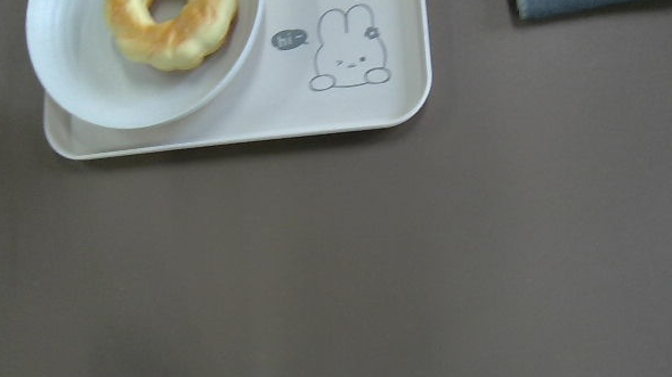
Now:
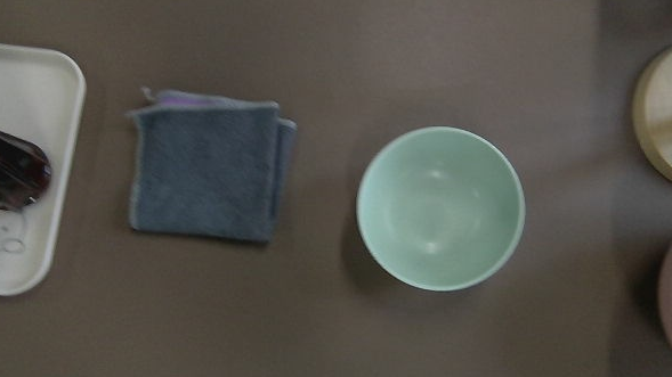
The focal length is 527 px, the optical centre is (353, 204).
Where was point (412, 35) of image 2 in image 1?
out of view
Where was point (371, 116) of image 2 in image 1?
out of view
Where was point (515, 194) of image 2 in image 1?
out of view
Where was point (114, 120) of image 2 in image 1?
out of view
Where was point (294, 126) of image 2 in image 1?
out of view
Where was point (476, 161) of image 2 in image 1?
out of view
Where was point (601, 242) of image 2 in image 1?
out of view
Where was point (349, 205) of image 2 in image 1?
out of view
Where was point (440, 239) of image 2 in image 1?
out of view
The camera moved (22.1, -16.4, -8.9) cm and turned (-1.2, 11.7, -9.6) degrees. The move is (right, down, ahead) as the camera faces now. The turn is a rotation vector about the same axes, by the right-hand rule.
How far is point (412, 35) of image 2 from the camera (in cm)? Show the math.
In image 1: out of view, so can't triangulate
Depth: about 50.4 cm
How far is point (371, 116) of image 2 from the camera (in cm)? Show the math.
In image 1: out of view, so can't triangulate
Depth: about 49.2 cm
